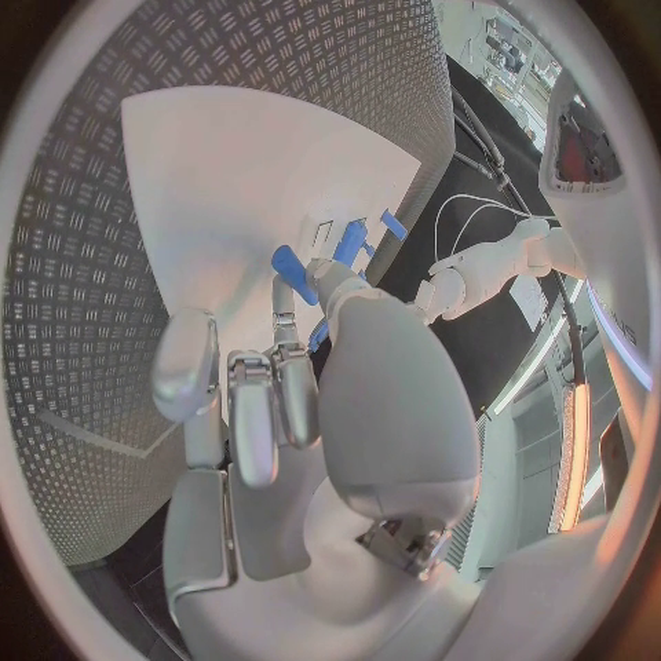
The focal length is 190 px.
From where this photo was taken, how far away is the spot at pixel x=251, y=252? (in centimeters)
11.4 cm
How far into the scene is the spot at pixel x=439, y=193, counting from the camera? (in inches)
22.6 in
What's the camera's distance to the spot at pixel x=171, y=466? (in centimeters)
19.3 cm
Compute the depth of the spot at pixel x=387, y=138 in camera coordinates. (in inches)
5.7 in
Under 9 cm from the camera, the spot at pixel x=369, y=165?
No
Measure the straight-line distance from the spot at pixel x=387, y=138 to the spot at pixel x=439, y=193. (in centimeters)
64.6 cm
